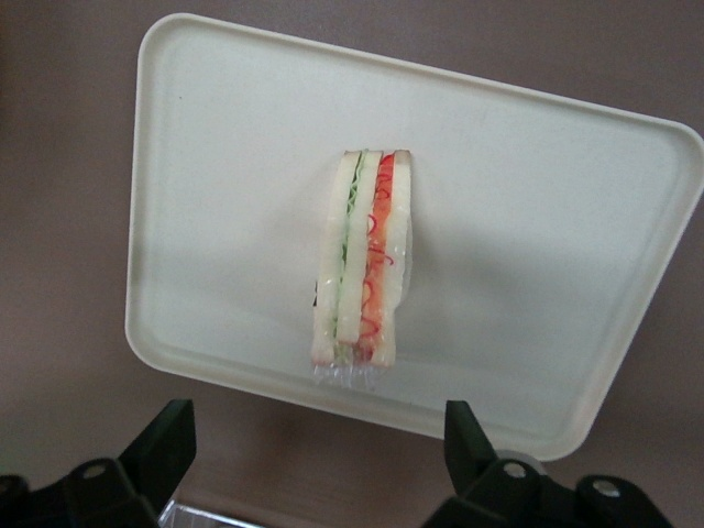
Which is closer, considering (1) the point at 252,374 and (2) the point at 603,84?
(2) the point at 603,84

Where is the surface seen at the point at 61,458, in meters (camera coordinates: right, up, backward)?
(-0.282, -0.181, -0.407)

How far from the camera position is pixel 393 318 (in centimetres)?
22.9

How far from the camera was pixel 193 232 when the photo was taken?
325 mm

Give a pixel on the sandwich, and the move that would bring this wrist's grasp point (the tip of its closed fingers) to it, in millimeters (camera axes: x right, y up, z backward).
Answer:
(363, 264), offset (17, 55, -74)

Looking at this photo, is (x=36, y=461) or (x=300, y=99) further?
(x=36, y=461)

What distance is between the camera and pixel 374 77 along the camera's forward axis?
0.281 metres

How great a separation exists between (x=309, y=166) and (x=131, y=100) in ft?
0.447

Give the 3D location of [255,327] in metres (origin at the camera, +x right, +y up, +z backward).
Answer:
(-0.080, -0.046, -0.344)

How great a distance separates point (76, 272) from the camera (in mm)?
347

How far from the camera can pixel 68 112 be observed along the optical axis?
1.015 feet

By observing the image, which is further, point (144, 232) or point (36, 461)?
point (36, 461)

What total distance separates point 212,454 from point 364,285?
0.260 m

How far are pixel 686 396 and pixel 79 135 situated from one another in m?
0.499

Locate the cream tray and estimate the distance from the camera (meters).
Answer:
(221, 165), 0.308 meters

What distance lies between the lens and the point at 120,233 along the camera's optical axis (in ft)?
1.094

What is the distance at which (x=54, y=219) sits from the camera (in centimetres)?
33.5

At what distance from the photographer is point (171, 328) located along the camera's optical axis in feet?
1.154

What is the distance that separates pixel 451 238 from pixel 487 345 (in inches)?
3.57
